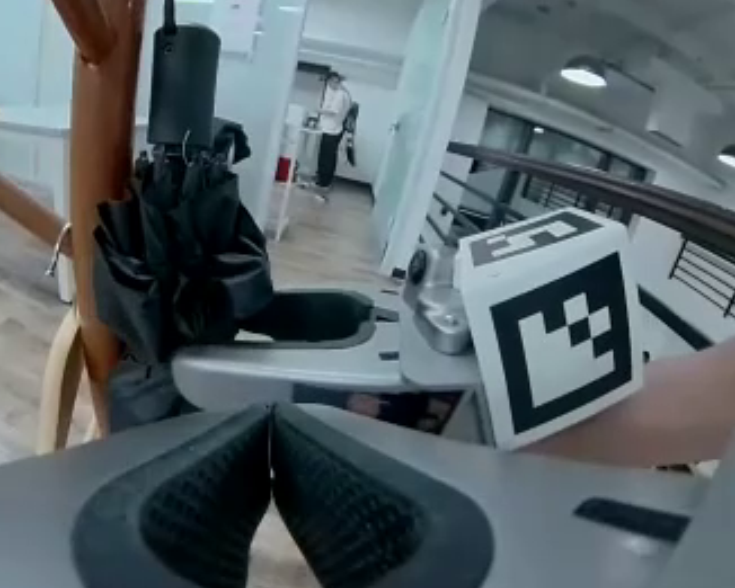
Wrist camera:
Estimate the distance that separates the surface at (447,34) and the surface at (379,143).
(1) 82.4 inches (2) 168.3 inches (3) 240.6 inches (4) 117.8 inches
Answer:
(4)
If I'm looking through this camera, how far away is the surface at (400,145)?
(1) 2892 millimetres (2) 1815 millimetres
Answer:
(1)
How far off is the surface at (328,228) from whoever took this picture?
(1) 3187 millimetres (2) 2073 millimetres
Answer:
(1)
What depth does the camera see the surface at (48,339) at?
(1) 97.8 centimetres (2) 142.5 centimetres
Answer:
(1)
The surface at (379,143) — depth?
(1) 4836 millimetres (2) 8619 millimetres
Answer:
(1)
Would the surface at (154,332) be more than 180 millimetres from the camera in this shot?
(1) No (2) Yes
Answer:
(1)
